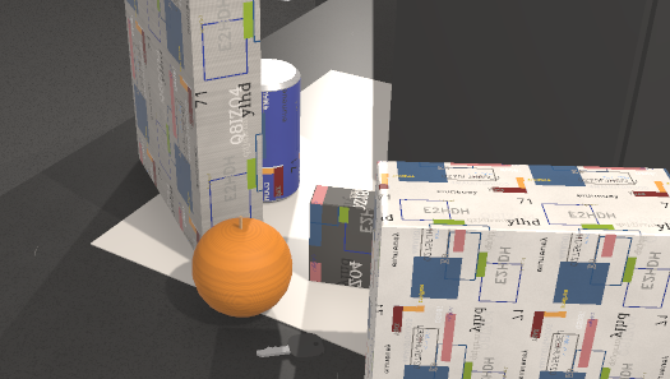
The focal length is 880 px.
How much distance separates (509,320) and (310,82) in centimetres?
62.7

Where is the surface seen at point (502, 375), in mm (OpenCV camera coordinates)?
(91, 102, 496)

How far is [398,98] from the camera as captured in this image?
2.613 ft

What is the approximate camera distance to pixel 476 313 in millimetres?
474

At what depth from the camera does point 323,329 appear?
2.208 feet

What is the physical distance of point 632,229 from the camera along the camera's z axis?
1.477ft

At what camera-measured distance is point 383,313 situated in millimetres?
475

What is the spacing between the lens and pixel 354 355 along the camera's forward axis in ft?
2.14

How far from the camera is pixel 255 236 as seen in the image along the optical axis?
65.3cm

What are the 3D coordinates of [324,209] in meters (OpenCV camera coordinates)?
(-0.008, 0.016, 0.685)

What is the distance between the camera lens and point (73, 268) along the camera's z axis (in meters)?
0.73

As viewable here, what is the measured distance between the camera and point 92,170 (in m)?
0.87

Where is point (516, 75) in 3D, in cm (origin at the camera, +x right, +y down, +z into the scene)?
(13.9, -8.8, 68.6)

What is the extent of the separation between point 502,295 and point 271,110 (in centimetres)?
35.5
